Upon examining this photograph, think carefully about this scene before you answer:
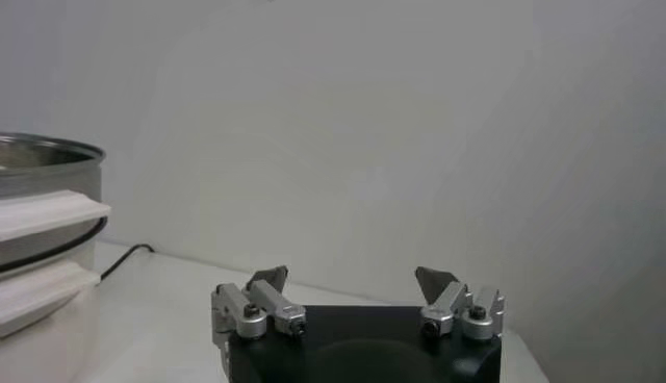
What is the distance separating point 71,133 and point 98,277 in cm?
51.1

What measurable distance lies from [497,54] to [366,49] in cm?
18.7

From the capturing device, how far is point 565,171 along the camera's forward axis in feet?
1.616

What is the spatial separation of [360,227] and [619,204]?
0.380 meters

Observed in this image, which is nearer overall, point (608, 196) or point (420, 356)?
point (420, 356)

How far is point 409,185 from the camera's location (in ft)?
1.761

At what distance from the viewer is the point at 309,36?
52.8 centimetres

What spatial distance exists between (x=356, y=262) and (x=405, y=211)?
4.74 inches

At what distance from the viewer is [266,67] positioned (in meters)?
0.550

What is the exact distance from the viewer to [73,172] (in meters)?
0.284

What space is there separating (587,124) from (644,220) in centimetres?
16.5

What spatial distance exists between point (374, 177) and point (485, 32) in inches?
10.24

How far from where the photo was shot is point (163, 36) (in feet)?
1.900

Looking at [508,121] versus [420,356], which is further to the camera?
[508,121]

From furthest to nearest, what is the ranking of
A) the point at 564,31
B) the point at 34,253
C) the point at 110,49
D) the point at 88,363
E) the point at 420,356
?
the point at 110,49, the point at 564,31, the point at 88,363, the point at 34,253, the point at 420,356

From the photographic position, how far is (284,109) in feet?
1.819

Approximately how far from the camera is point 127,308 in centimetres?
46.8

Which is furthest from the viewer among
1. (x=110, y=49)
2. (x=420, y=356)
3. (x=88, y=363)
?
(x=110, y=49)

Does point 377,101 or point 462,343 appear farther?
point 377,101

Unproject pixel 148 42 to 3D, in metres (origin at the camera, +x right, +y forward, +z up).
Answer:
(-0.328, 0.587, 0.262)

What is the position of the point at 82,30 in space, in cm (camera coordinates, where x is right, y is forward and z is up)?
(-45.8, 60.8, 29.2)

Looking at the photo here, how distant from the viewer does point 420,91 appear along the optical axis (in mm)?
508

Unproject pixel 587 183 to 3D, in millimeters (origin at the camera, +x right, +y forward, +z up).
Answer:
(364, 491, 14)
